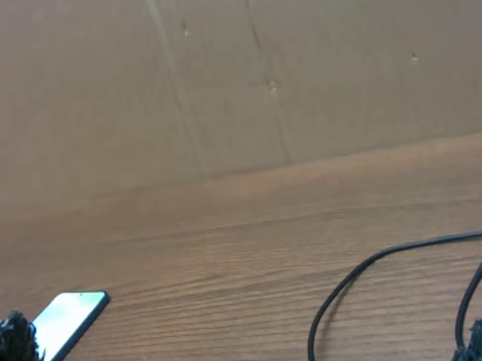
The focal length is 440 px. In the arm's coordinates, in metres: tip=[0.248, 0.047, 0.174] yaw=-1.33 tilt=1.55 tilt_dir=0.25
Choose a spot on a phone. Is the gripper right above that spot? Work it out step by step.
Phone: pixel (64, 318)
Going straight down, the gripper lands: below the image
Gap right in the image ≈ -0.262 m
Gap up in the image ≈ 0.267 m
Image right, in the arm's axes = (cos(yaw), sin(yaw)) = (cos(-1.33), sin(-1.33)) = (0.238, -0.971)
Image up, in the arm's axes = (-sin(yaw), cos(yaw)) = (0.971, 0.238)
Move = gap right × image right + gap up × image up = -0.262 × (0.238, -0.971) + 0.267 × (0.971, 0.238) = (0.197, 0.318) m
Goal = tip + move = (0.248, 0.047) + (0.197, 0.318) = (0.445, 0.365) m
Distance to move = √(0.197² + 0.318²) = 0.374 m
Lined up (within 0.02 m)? 0.374 ≥ 0.02, so no
